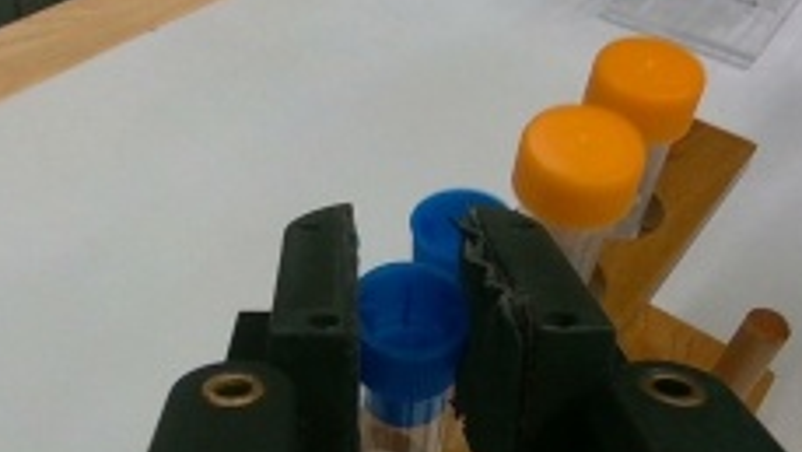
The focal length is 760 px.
Q1. Which has more distance from the camera: the blue cap at pixel (411,303) or the orange cap at pixel (579,152)?
A1. The orange cap

Q2. I'm curious how wide the orange cap at pixel (579,152) is.
A2. 0.8 inches

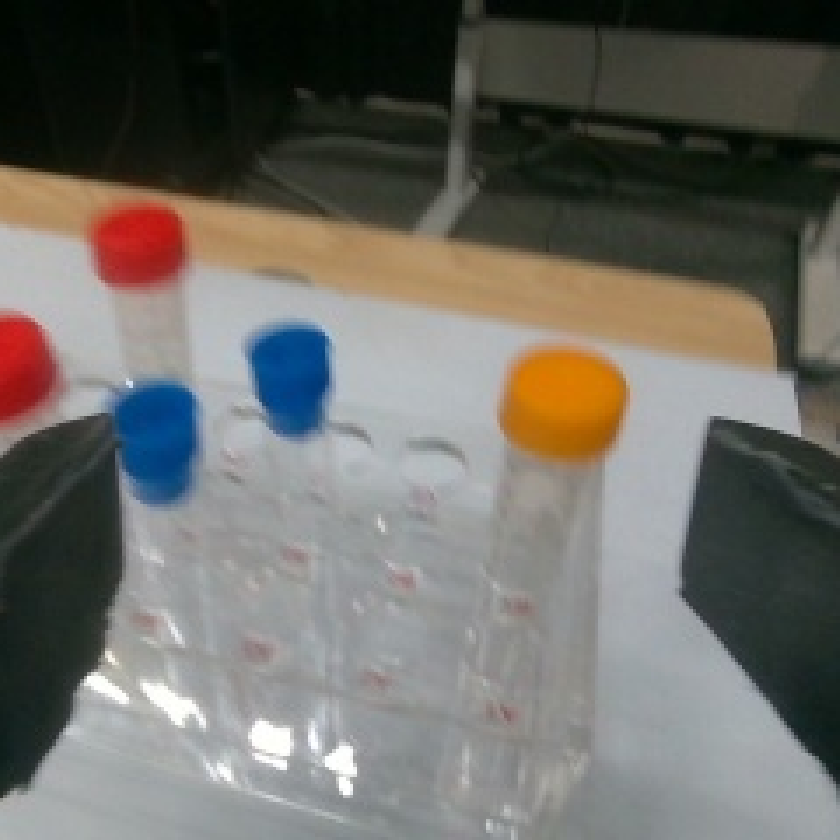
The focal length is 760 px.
Q3. I'm curious how wide the blue cap at pixel (285,348) is.
A3. 0.6 inches

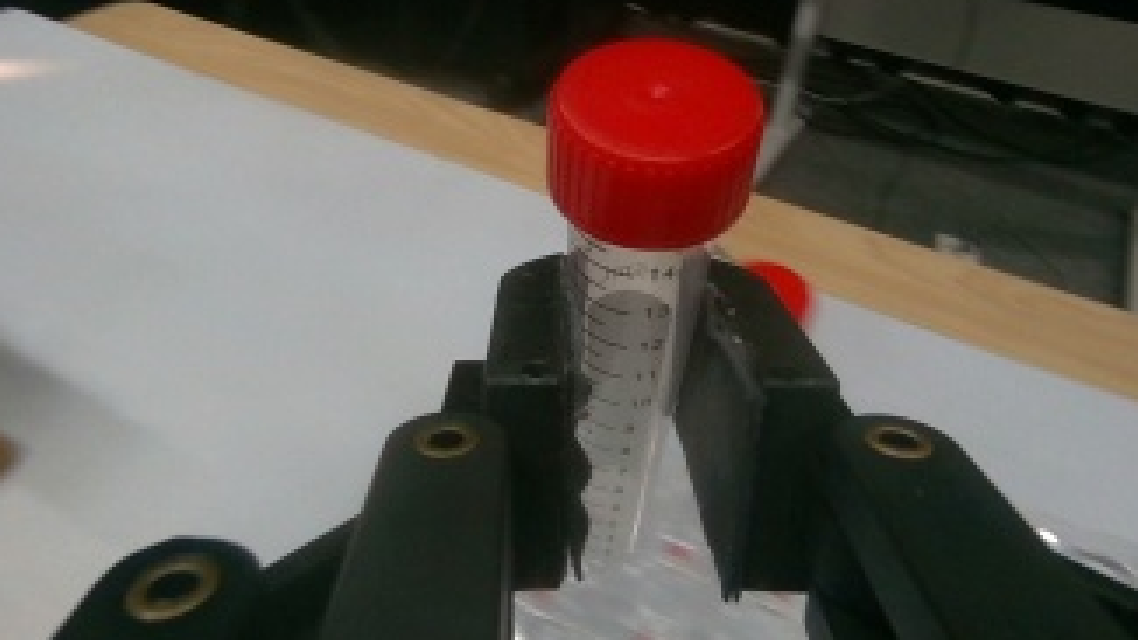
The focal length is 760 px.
Q4. I'm curious how wide the red cap at pixel (653,99) is.
A4. 0.6 inches

